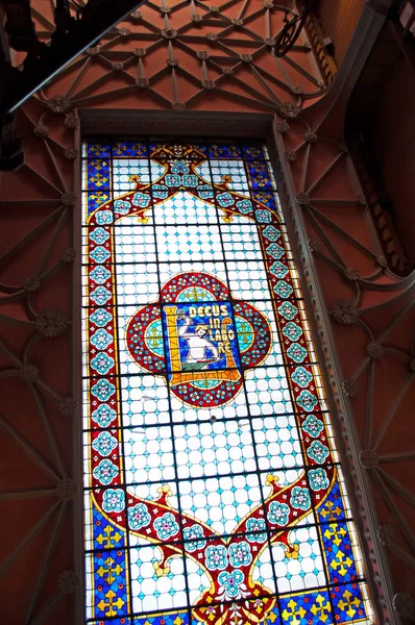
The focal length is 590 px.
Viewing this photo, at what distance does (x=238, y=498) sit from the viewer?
827 cm

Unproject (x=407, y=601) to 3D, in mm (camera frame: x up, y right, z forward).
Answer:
(-3716, 2564, 7516)

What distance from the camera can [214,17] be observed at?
13.0m

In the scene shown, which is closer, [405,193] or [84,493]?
[84,493]

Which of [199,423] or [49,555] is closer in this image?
[49,555]

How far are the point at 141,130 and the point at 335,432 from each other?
6.82 m

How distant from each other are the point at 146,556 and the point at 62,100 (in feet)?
26.7

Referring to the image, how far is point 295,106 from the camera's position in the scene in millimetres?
11734

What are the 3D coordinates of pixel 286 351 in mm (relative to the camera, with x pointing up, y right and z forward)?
(-638, 1285, 9555)

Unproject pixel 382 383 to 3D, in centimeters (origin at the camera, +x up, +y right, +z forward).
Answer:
(-112, 274, 920)

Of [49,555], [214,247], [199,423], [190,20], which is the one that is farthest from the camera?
[190,20]

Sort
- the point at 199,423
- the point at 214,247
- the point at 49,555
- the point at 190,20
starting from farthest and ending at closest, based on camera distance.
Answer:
the point at 190,20 → the point at 214,247 → the point at 199,423 → the point at 49,555

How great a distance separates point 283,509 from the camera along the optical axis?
8258 mm

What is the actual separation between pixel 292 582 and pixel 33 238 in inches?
257

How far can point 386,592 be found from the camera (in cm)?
764

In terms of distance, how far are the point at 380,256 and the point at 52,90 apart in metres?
6.87

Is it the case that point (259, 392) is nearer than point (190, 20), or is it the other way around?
point (259, 392)

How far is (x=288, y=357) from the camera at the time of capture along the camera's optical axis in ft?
31.2

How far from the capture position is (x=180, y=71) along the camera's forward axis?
11883 millimetres

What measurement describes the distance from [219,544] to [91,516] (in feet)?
5.83

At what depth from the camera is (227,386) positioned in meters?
9.10

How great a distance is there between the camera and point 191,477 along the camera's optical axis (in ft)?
27.2

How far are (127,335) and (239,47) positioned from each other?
7.19 m
